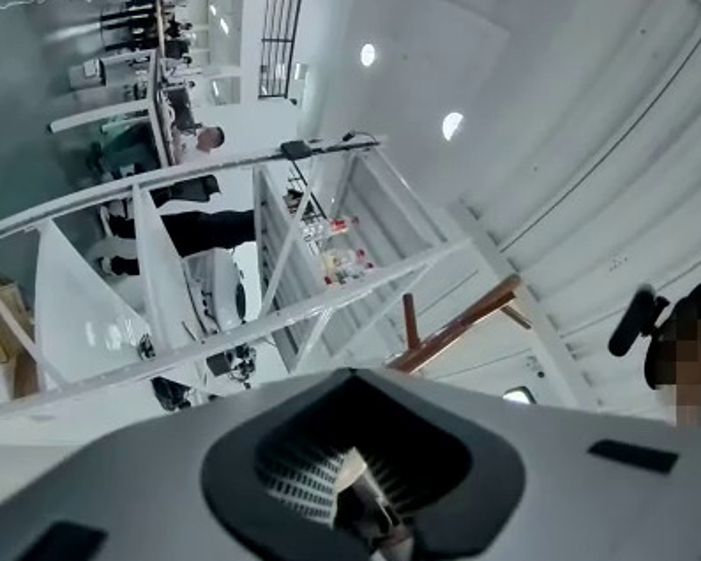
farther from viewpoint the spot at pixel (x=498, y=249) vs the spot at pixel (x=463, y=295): spot at pixel (x=463, y=295)
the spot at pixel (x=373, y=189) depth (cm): 108.4
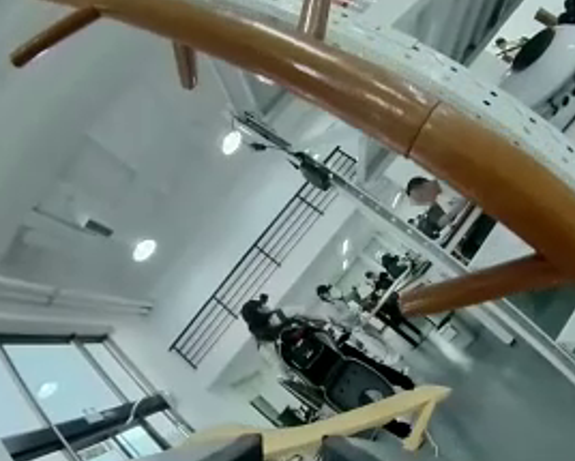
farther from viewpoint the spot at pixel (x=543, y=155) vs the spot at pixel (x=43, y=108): spot at pixel (x=43, y=108)
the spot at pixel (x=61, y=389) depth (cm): 399.7
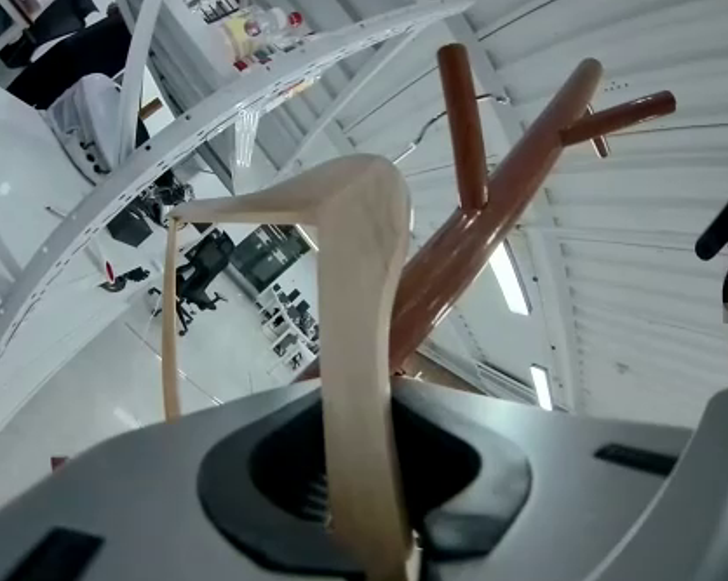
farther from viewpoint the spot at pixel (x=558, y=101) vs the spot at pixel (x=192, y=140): spot at pixel (x=192, y=140)
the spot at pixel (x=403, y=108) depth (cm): 186.0
